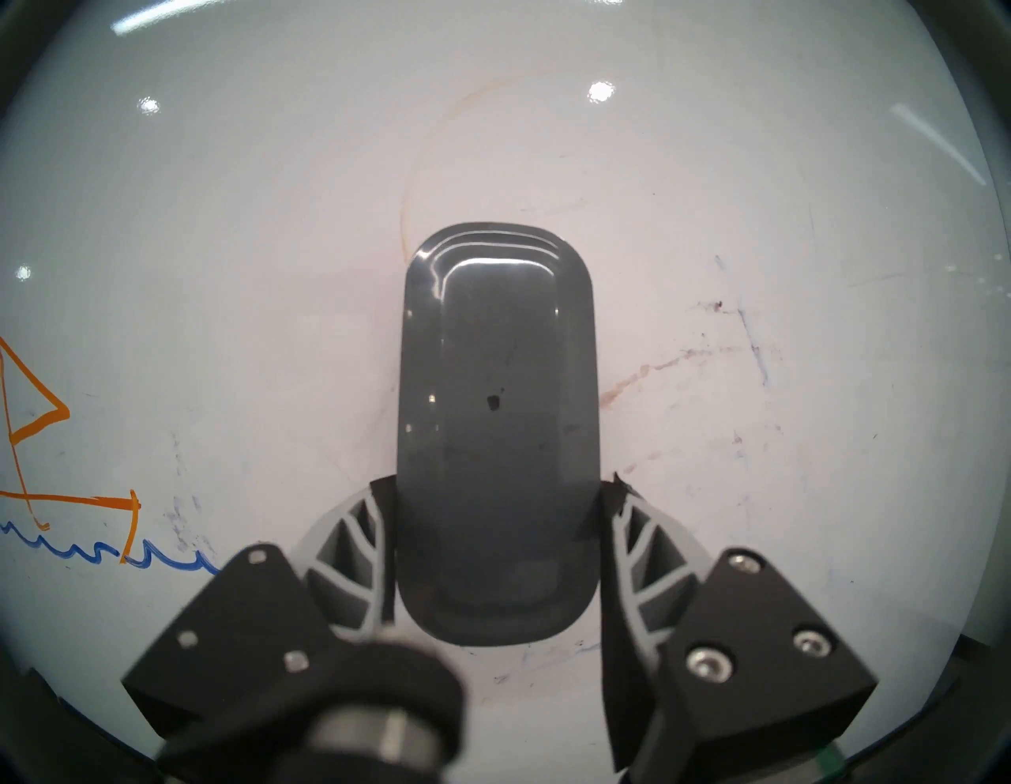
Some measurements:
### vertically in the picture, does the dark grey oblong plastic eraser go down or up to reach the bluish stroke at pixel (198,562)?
down

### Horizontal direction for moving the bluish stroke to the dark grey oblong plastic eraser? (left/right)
right

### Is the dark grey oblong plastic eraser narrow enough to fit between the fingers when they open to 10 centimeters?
Yes

